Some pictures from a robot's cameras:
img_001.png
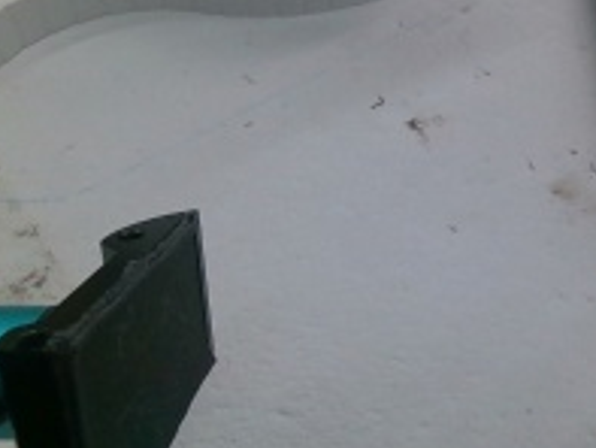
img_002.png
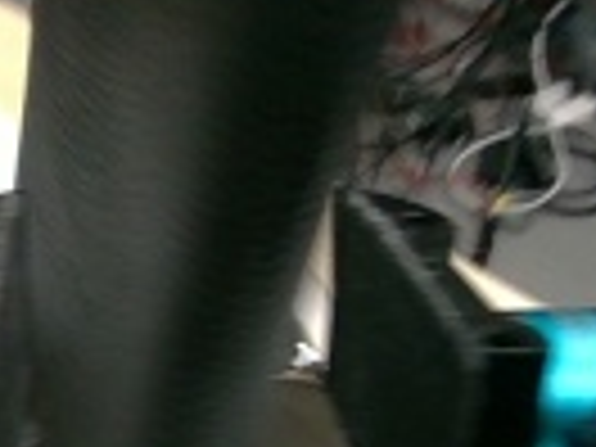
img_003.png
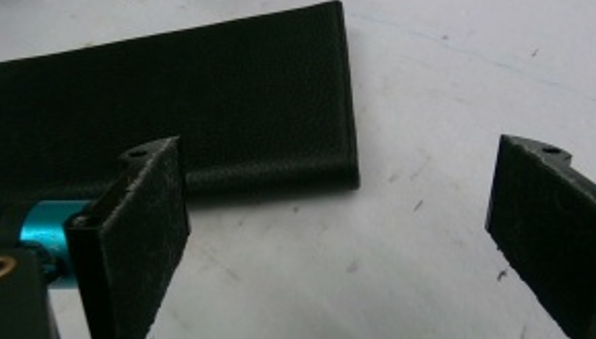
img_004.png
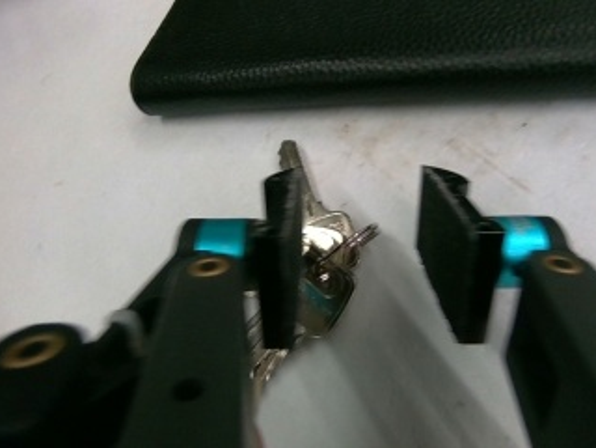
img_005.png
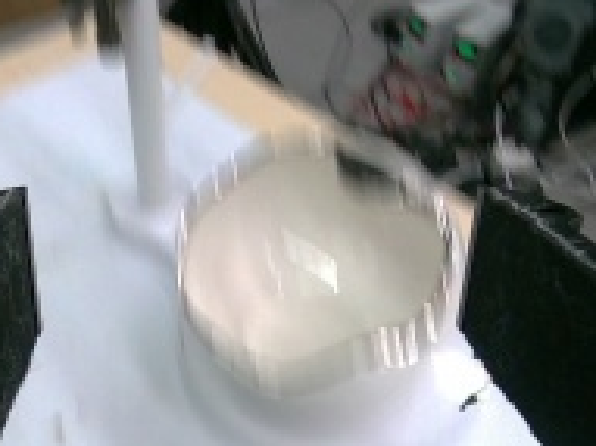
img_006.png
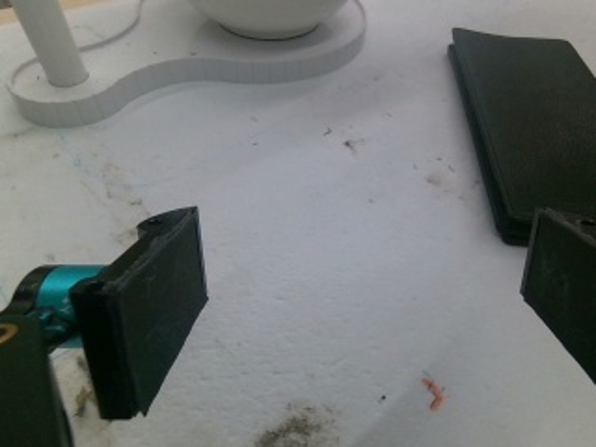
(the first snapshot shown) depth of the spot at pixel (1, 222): 7.4 inches.
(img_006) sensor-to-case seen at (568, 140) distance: 8.3 inches.
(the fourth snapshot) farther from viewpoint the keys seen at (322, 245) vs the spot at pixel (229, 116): The spot at pixel (229, 116).
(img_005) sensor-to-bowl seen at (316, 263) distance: 13.8 inches.
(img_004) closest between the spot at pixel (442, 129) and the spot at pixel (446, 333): The spot at pixel (446, 333).
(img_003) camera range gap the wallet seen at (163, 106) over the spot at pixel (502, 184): 3.1 inches.
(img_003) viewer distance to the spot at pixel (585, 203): 3.1 inches.
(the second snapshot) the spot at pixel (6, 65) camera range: 18.3 inches.
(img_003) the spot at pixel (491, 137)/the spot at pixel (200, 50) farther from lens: The spot at pixel (200, 50).
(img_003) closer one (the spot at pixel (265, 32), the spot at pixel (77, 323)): The spot at pixel (77, 323).
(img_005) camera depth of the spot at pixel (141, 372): 14.1 inches.
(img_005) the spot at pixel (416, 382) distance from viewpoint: 13.9 inches.
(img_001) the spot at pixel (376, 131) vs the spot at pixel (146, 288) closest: The spot at pixel (146, 288).
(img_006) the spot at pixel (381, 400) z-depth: 5.5 inches.
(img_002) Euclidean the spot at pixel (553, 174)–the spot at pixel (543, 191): 1.5 inches.
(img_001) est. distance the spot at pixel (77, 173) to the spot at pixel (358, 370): 4.0 inches.
